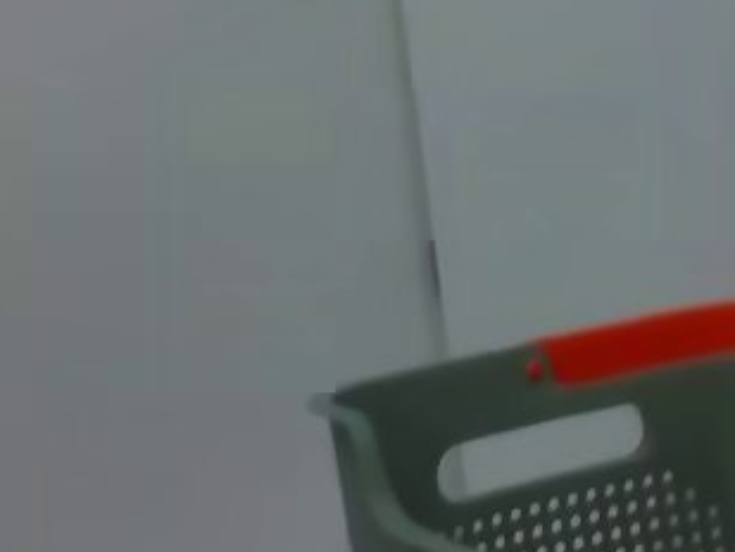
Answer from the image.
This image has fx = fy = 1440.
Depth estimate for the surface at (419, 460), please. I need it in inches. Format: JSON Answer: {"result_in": 24.8}
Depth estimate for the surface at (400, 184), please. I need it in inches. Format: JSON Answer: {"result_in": 38.5}
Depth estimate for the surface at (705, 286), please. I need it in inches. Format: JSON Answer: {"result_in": 29.9}
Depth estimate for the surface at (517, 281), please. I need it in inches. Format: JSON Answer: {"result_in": 35.8}
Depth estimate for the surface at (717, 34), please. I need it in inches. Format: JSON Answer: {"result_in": 28.3}
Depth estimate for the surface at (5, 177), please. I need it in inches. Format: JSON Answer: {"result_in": 34.4}
